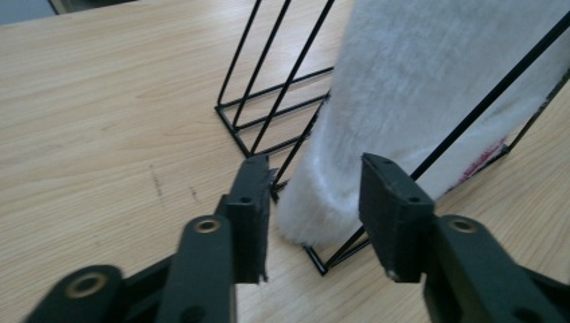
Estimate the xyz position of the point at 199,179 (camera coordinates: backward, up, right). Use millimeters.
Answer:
(-211, -13, -62)

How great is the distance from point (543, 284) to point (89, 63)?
35.1 cm

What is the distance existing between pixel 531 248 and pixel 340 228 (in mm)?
134

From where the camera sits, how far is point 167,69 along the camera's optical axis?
283 millimetres

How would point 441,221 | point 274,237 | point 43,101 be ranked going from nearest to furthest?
1. point 441,221
2. point 274,237
3. point 43,101

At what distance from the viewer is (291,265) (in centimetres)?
17.8

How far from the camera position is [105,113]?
0.24m

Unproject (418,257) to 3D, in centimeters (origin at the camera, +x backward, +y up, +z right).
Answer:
(-7.7, -2.5, 3.5)

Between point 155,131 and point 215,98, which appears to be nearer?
point 155,131

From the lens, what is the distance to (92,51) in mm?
294

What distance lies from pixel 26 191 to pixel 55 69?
0.14m

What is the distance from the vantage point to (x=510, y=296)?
50mm

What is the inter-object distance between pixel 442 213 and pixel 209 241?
0.19m

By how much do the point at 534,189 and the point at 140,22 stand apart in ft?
1.36

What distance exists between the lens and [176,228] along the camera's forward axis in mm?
188

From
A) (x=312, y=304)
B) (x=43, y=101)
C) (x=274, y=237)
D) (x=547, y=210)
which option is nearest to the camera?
(x=312, y=304)

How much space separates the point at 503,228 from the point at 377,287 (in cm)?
10.3

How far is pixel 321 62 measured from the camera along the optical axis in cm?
30.3

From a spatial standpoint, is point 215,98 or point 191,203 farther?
point 215,98

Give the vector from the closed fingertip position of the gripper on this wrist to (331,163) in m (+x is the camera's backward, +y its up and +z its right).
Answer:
(-0.040, 0.007, 0.015)

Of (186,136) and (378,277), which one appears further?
(186,136)

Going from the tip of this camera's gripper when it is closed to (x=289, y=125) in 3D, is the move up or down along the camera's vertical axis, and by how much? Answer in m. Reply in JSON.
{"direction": "up", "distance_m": 0.038}

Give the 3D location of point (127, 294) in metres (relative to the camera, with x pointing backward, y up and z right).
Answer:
(-0.061, -0.028, -0.033)

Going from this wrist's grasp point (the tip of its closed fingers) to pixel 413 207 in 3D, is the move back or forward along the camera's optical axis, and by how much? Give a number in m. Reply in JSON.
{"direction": "back", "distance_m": 0.041}

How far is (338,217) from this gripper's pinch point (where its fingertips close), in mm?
54

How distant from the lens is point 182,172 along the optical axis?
21.3cm

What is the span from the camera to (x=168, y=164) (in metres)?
0.22
